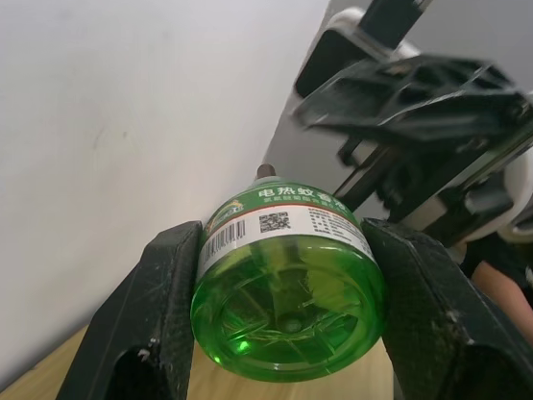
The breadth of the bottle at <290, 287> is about 3.9 cm.
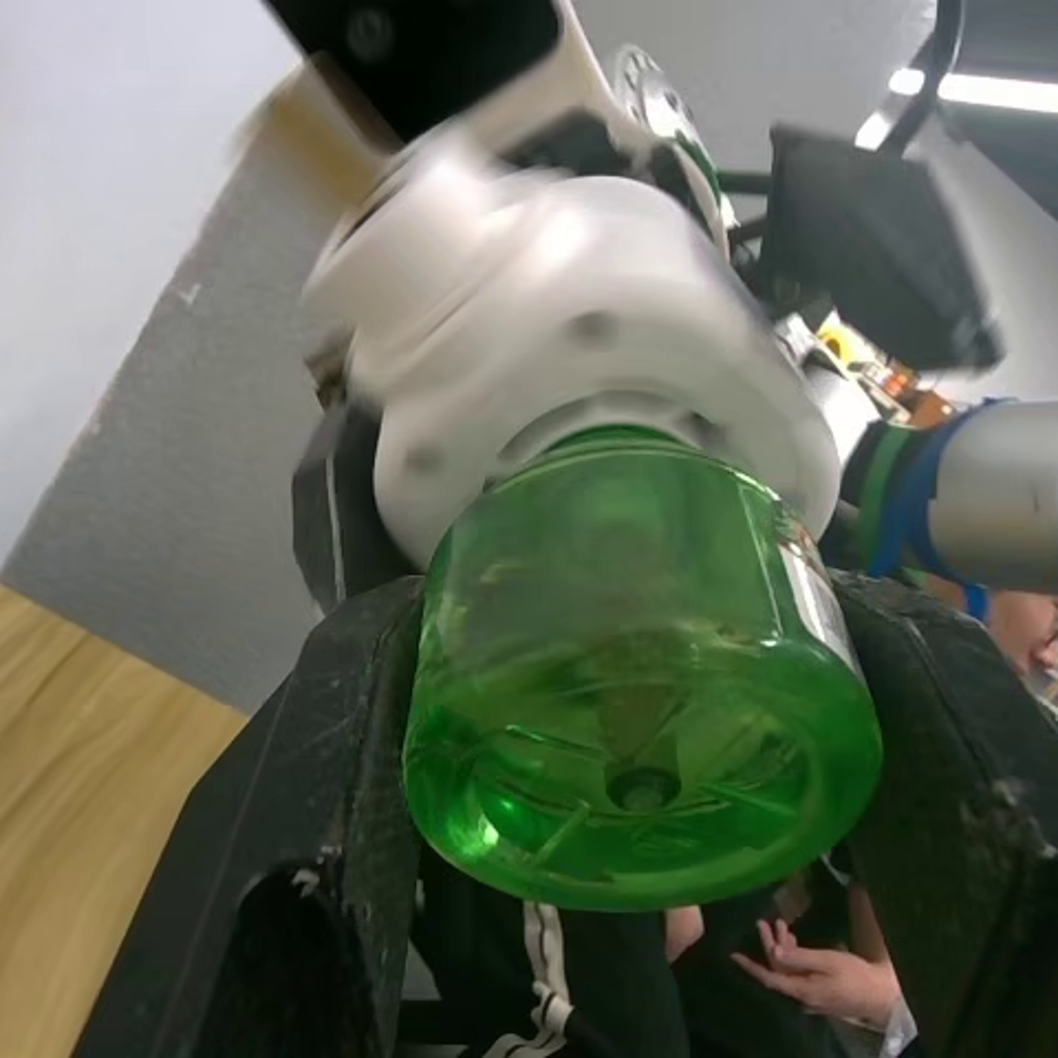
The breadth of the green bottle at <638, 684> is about 3.8 cm.
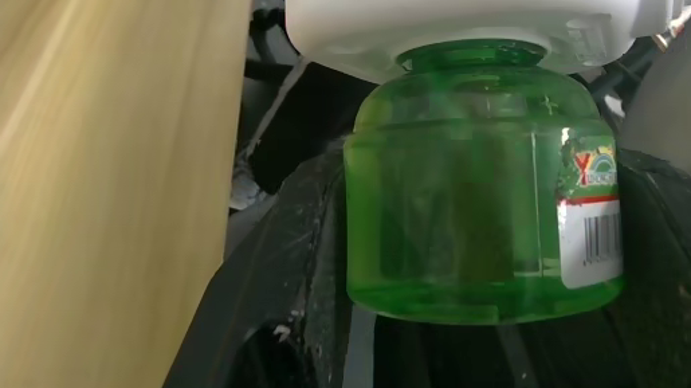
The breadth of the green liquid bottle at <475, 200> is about 3.9 cm.
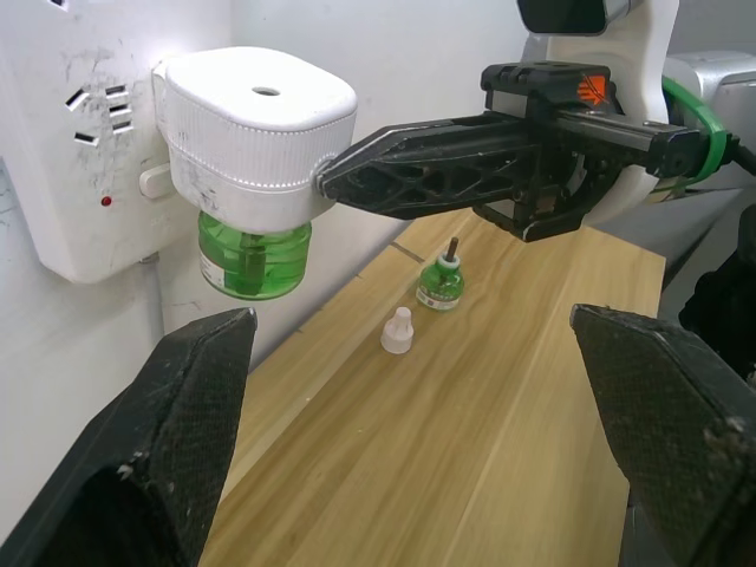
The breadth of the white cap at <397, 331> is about 2.6 cm.
